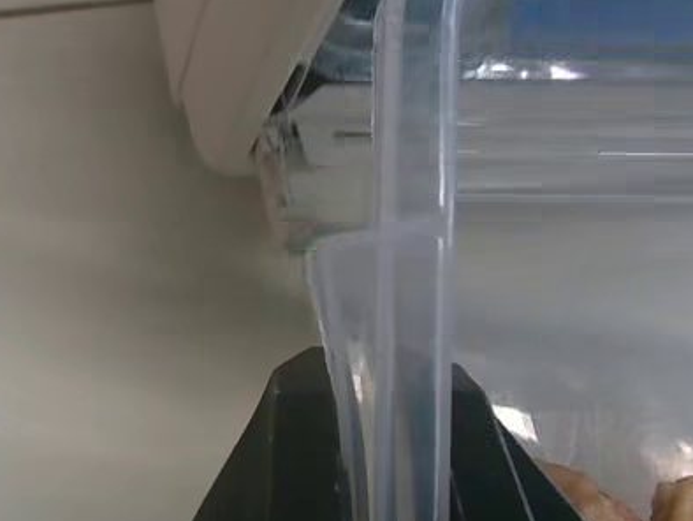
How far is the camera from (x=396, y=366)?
71 millimetres

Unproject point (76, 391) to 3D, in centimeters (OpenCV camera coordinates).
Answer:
(-5.9, 2.9, 14.7)

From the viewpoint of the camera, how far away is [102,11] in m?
0.177

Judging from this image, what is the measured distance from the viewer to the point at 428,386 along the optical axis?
0.071m

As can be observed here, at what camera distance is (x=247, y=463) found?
0.065 m

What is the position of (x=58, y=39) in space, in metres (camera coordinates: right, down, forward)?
(-0.071, -0.055, 0.172)

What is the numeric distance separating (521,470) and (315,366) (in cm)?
2.4

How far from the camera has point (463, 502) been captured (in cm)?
6.5

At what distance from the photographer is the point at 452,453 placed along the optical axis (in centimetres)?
6.8

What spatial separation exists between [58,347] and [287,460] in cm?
10.3

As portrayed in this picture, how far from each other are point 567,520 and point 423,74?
0.158 feet

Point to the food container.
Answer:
(563, 236)

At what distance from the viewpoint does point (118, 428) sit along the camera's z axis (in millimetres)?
147

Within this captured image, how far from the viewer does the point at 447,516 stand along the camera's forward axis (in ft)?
0.212

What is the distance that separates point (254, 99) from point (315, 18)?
34 mm
